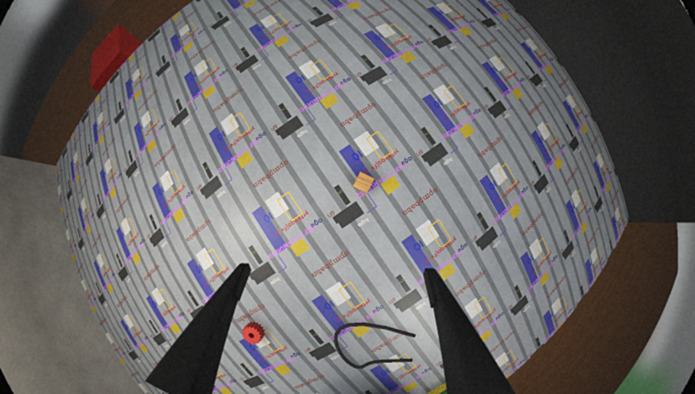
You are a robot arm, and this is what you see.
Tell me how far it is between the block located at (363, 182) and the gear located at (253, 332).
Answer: 11.4 inches.
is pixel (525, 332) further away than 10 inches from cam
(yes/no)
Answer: Yes.
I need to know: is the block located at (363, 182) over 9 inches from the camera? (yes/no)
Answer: Yes.
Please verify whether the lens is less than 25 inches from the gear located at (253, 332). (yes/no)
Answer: Yes.
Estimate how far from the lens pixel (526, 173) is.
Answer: 13.8 inches.
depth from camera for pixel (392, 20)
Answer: 14.5 inches.
